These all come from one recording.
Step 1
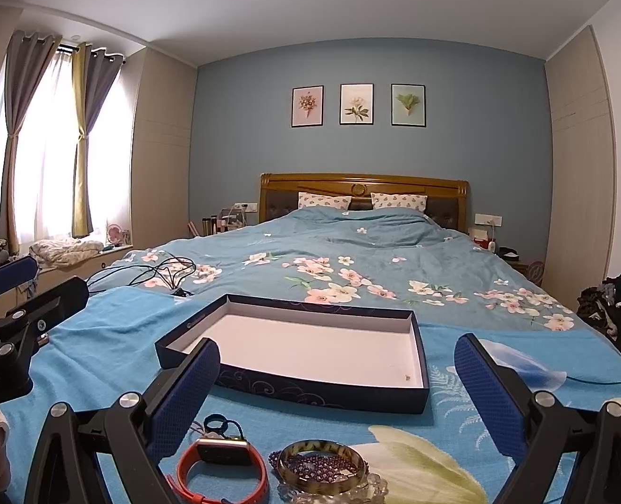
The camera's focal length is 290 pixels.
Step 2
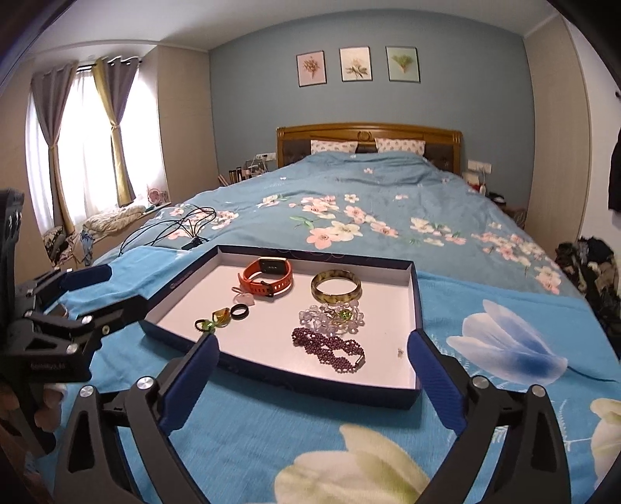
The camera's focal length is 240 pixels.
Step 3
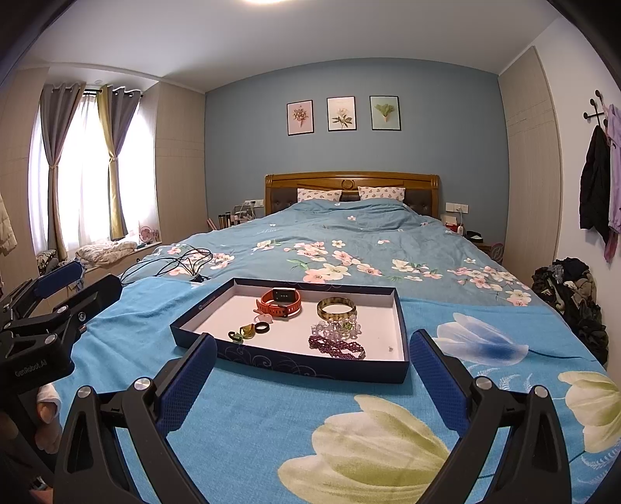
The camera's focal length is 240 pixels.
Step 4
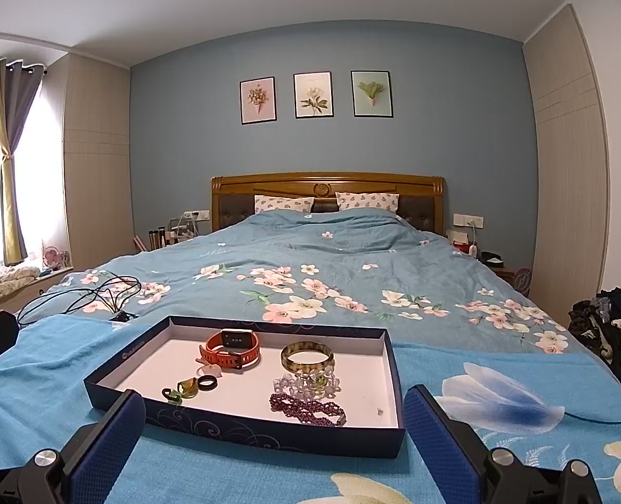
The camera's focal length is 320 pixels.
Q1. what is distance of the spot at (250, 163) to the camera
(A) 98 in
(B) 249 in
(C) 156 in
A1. A

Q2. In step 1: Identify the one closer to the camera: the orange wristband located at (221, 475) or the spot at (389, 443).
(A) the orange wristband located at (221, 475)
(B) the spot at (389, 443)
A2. A

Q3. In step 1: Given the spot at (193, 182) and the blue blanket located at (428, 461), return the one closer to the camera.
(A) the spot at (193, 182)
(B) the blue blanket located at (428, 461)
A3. B

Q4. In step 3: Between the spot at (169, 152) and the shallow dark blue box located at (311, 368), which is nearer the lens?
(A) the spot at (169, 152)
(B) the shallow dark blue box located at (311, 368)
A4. B

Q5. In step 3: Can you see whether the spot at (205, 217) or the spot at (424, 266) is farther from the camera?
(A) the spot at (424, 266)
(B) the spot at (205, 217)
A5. B

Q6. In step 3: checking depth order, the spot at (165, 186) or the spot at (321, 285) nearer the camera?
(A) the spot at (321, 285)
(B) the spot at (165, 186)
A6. A

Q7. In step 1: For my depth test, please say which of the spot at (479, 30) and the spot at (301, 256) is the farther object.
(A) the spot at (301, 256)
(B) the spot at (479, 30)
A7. B

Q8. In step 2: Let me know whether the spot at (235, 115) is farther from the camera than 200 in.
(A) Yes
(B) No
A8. B

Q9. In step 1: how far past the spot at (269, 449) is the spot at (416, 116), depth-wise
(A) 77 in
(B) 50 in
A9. A

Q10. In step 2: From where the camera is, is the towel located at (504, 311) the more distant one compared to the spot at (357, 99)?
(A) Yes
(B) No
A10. B

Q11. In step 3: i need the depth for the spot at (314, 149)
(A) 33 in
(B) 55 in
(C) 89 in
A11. C

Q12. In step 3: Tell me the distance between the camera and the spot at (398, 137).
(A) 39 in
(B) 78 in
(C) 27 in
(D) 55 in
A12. B

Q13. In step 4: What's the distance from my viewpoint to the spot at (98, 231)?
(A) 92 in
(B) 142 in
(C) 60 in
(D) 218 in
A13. A

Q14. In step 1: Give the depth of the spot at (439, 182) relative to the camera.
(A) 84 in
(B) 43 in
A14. A

